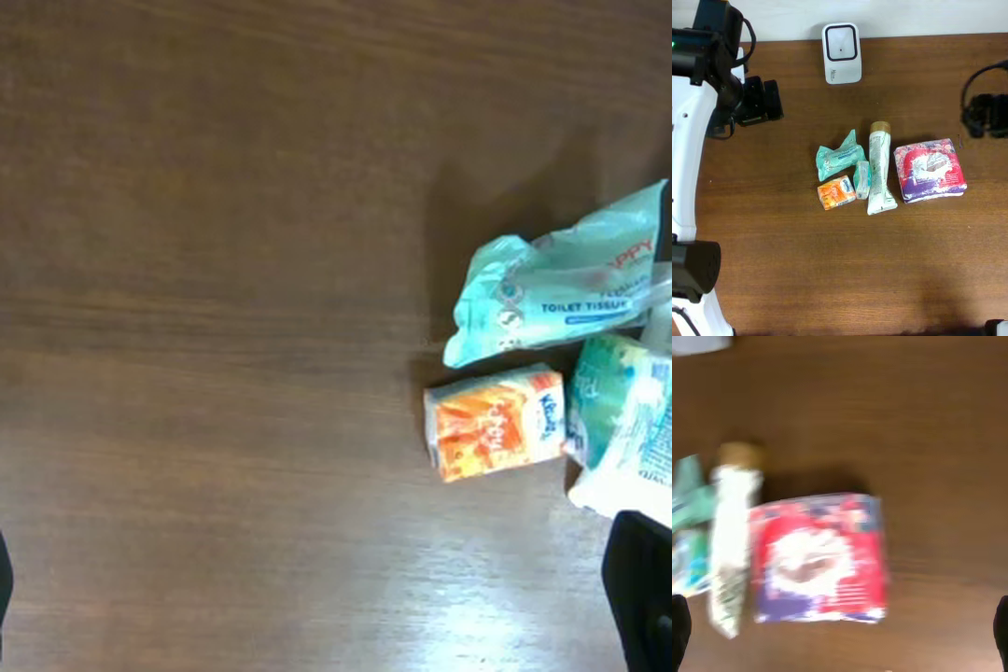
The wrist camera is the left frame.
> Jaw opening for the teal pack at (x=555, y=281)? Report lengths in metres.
Somewhere near 0.057 metres.
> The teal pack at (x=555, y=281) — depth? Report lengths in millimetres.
Roughly 309 millimetres from the viewpoint.
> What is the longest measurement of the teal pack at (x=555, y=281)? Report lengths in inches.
I'd say 4.2 inches.
